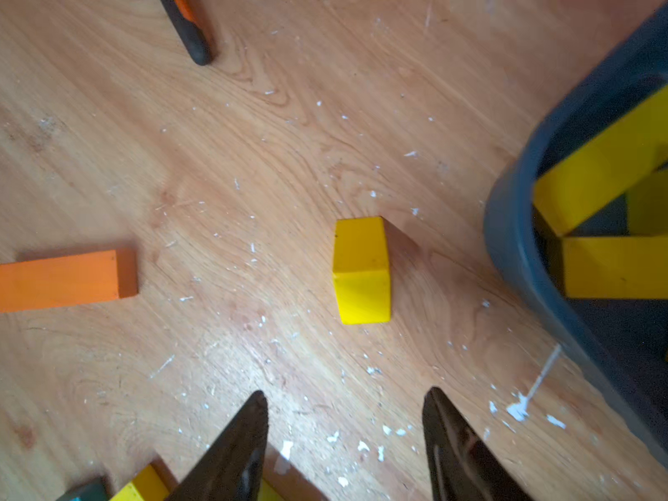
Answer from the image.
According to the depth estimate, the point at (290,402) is 17 centimeters from the camera.
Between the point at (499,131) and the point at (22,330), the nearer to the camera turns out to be the point at (499,131).
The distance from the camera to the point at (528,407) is 15 centimeters.
